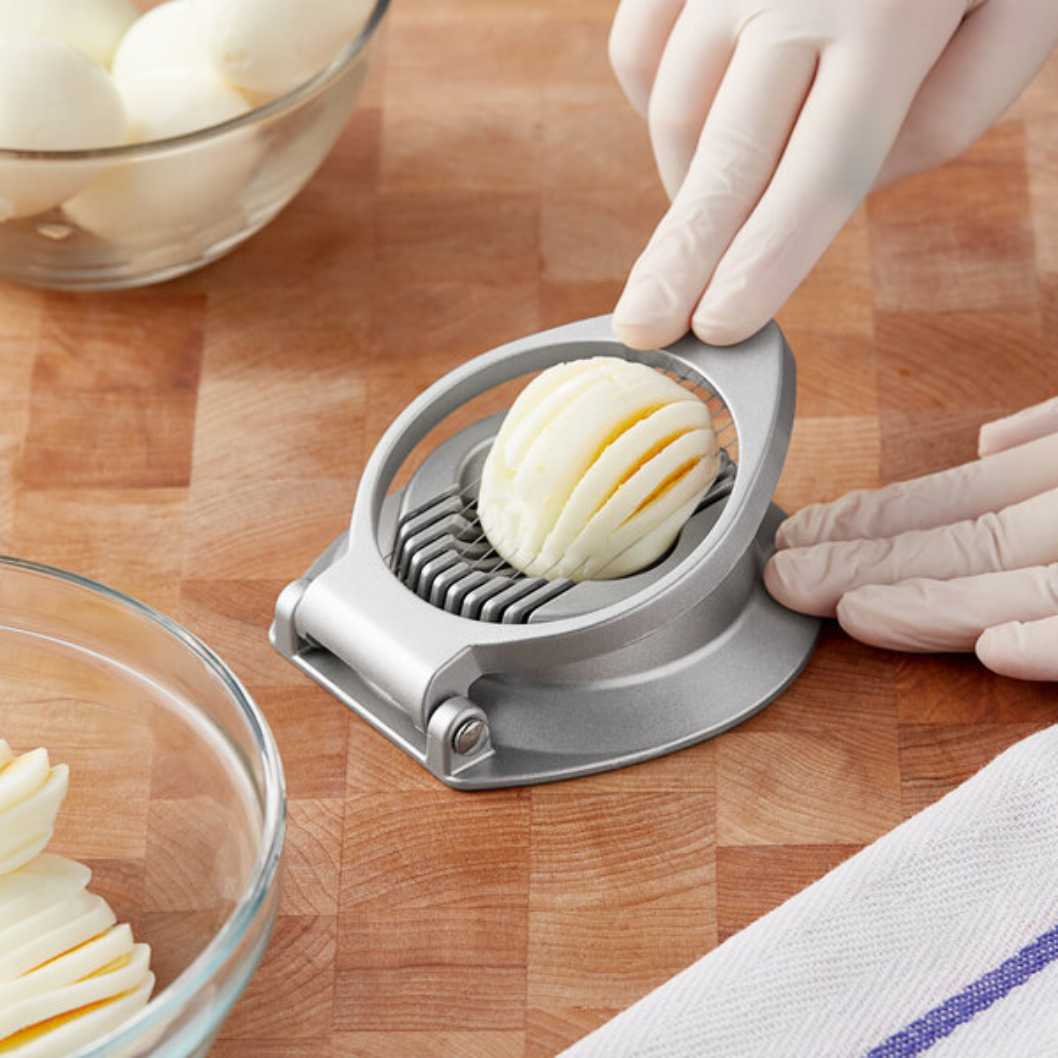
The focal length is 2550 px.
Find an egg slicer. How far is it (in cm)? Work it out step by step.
Pixel: (540, 635)
Edge pixels: (307, 672), (778, 514)
Size in pixels = √((778 − 307)² + (672 − 514)²) = 497 px
Actual size ≈ 10.7 cm
Depth = focal length × actual size ÷ size in pixels = 2550 × 10.7 ÷ 497 = 54.9 cm
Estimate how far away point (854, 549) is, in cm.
57.4
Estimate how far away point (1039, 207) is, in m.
0.654
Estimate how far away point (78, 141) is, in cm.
58.7
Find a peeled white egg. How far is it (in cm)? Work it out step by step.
Pixel: (596, 469)
Edge pixels: (494, 547), (695, 395)
Size in pixels = √((695 − 494)² + (547 − 395)²) = 252 px
Actual size ≈ 5.3 cm
Depth = focal length × actual size ÷ size in pixels = 2550 × 5.3 ÷ 252 = 53.6 cm
